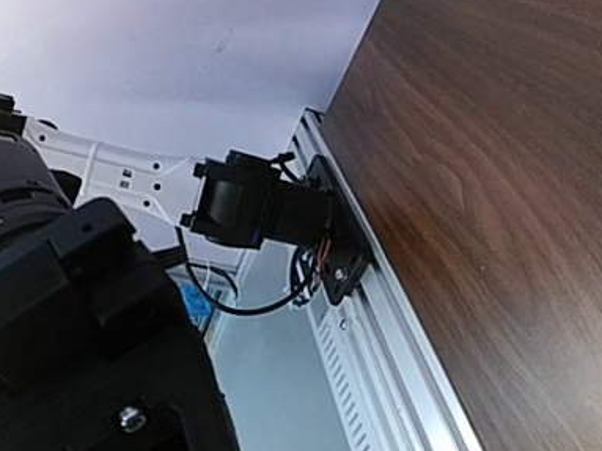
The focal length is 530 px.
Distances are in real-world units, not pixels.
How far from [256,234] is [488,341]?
0.839ft

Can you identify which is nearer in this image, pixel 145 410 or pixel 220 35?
pixel 145 410

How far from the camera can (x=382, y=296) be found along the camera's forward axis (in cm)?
44.0

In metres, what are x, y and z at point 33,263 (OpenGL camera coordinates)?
(-0.058, -0.007, -0.105)

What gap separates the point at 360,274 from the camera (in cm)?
47.6

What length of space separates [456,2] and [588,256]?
27.9 cm

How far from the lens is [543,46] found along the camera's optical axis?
0.322 m

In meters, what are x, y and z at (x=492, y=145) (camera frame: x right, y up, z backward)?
(0.132, 0.057, -0.353)

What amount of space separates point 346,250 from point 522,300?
0.222 meters

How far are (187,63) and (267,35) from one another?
0.346ft

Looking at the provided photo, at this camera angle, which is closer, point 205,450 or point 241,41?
point 205,450

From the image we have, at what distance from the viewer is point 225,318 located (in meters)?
0.846

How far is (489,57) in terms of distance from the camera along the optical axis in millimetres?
375

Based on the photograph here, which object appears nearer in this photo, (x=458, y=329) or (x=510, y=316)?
(x=510, y=316)

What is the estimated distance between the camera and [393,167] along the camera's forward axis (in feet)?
1.550

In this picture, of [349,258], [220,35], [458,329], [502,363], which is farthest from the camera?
[220,35]

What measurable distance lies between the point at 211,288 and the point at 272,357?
0.829 ft

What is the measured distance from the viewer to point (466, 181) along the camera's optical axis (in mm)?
371

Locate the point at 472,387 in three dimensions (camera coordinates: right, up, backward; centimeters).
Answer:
(10.8, -10.1, -31.5)

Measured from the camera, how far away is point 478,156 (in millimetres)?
365

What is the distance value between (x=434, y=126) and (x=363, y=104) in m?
0.149

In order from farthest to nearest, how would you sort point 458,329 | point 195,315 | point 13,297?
point 195,315
point 458,329
point 13,297

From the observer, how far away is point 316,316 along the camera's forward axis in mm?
539
